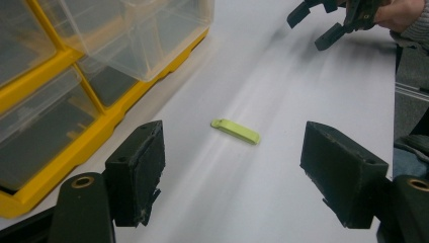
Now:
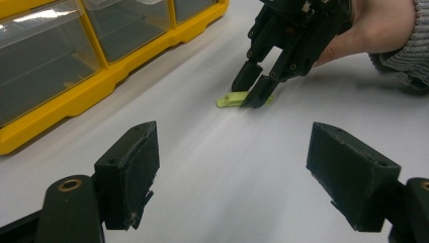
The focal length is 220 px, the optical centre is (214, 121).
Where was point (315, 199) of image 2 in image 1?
[302, 221]
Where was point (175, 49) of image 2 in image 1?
[164, 79]
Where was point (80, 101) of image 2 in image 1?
[85, 150]
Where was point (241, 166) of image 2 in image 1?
[238, 197]
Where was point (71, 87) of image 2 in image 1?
[76, 138]
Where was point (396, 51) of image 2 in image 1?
moved
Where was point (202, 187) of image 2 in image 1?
[208, 221]
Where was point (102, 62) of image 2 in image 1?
[100, 109]
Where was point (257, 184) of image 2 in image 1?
[254, 213]
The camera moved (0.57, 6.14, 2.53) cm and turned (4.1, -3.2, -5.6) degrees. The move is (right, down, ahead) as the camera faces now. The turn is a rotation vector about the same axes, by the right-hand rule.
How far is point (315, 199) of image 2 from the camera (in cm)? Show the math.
Same point in image 1: (302, 221)
Lens distortion: small
With the camera's turn undone = (302, 221) rotated by (-4.1, 3.2, 5.6) degrees = (309, 253)
Disparity in y = 253 - 199 = 54 px
Pixels from centre = 253 - 121 = 132 px
Depth = (focal length · move down - pixels from centre · move ahead) / disparity = (220 · 6.14 - 132 · 2.53) / 54 = (1350.8 - 333.96) / 54 = 1016.84 / 54 = 18.8 cm
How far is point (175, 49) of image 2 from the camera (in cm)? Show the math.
Same point in image 1: (164, 79)
Lens distortion: small
With the camera's turn undone = (164, 79) rotated by (-4.1, 3.2, 5.6) degrees = (181, 91)
Disparity in y = 91 - 49 = 42 px
Pixels from centre = 91 - 121 = -30 px
Depth = (focal length · move down - pixels from centre · move ahead) / disparity = (220 · 6.14 - (-30) · 2.53) / 42 = (1350.8 - (-75.9)) / 42 = 1426.7 / 42 = 34.0 cm
